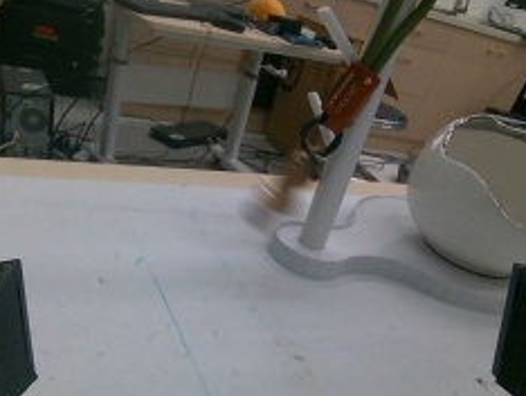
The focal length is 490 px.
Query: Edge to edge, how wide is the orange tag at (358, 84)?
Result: about 0.9 in
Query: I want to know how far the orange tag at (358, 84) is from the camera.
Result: about 11.2 in
